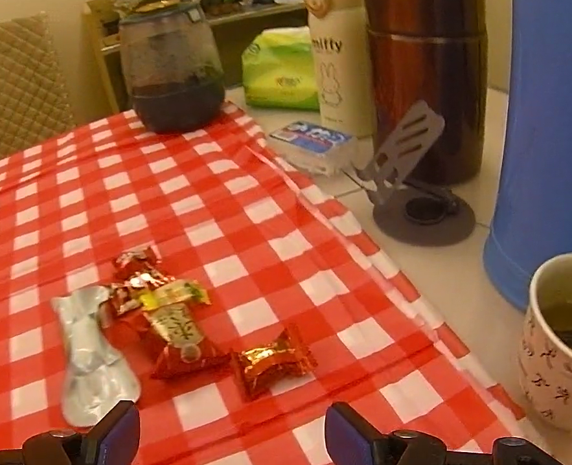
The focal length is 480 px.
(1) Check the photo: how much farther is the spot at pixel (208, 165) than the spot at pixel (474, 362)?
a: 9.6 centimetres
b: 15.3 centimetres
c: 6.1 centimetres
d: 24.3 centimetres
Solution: d
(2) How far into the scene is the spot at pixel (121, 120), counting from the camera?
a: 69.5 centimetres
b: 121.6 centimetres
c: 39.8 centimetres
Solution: a
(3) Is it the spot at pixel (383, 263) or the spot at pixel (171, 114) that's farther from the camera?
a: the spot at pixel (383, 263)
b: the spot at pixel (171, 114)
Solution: b
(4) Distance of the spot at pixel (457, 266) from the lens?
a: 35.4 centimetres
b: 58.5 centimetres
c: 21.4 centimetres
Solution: a
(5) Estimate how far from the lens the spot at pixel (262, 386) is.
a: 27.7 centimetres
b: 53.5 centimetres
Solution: a
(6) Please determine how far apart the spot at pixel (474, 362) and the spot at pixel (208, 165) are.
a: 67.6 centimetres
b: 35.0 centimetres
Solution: b
